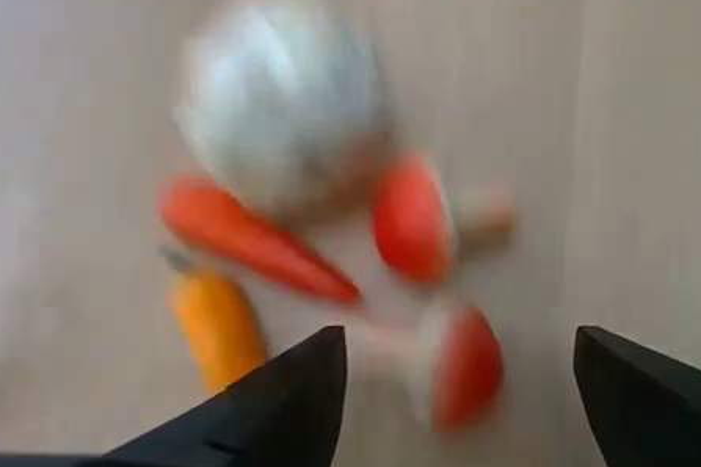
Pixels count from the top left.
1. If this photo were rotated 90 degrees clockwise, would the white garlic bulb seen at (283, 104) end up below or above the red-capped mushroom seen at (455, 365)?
above
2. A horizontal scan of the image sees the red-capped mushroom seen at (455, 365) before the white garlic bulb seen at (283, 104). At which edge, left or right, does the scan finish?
left
